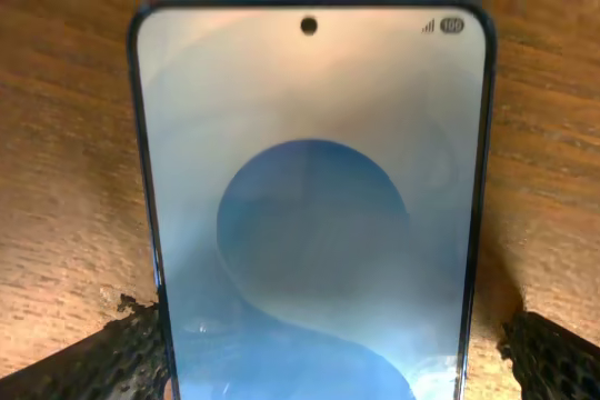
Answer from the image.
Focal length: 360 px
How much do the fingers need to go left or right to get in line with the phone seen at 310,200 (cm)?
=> 0.8 cm to the left
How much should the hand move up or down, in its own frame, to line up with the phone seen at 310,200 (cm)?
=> 3.6 cm up
